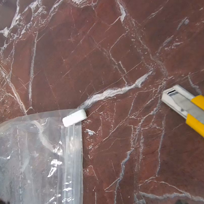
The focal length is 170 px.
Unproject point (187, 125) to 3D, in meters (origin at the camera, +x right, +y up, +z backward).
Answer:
(0.085, -0.023, -0.179)

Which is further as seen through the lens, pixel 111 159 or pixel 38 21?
pixel 38 21

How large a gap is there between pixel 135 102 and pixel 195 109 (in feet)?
0.21

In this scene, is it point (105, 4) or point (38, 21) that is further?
point (38, 21)

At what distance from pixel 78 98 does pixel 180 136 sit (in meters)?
0.13

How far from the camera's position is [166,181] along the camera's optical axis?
0.587 ft

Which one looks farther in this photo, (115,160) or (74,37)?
(74,37)

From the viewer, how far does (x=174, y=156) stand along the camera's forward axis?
0.588 ft

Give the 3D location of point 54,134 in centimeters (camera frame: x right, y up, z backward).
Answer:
(-7.3, -4.6, -25.2)

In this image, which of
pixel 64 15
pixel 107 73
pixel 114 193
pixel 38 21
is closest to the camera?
pixel 114 193

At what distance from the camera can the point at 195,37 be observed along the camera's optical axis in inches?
7.38

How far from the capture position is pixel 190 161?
17.3cm

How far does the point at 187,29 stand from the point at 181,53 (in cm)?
2.4

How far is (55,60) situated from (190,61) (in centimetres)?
18.8

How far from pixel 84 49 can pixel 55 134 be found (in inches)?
4.90

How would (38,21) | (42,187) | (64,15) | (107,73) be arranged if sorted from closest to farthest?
1. (107,73)
2. (42,187)
3. (64,15)
4. (38,21)

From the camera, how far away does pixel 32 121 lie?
10.85 inches

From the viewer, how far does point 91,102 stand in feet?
0.76

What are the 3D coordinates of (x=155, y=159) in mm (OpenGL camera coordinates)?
(57, -58, -187)

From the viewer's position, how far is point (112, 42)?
0.23 meters

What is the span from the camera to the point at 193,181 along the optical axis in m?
0.17

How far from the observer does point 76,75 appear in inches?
9.77

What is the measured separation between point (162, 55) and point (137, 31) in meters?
0.04
